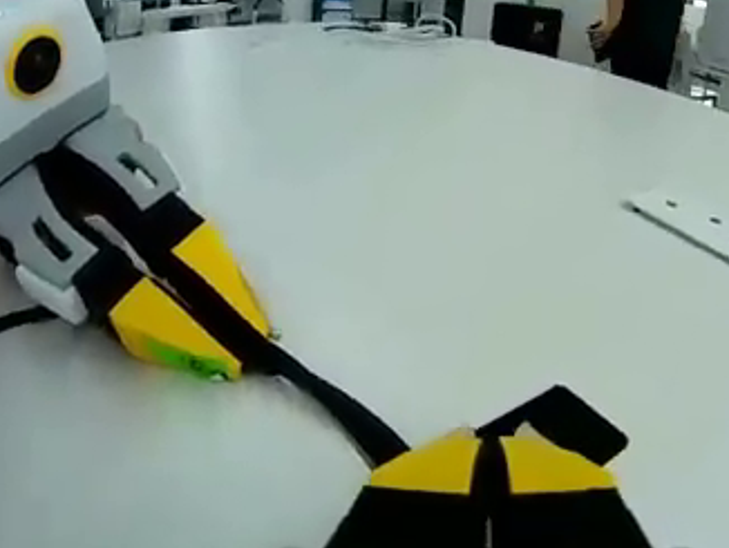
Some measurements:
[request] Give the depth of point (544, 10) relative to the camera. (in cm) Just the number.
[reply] 209.3
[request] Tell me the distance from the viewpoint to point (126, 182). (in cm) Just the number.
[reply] 17.4
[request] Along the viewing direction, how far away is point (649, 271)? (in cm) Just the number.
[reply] 21.5
